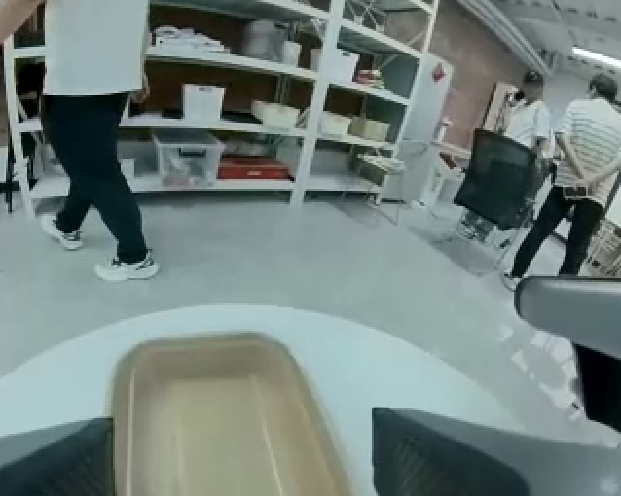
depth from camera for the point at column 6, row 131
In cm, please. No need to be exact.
It's 135 cm away.

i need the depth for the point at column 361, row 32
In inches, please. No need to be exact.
The depth is 77 in.

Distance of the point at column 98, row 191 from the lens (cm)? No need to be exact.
I'd estimate 88 cm.

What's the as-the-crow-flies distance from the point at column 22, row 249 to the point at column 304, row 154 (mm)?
They're about 1963 mm apart.

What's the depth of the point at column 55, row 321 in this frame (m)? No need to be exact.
Roughly 0.82 m.

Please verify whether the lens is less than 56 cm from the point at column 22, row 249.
No

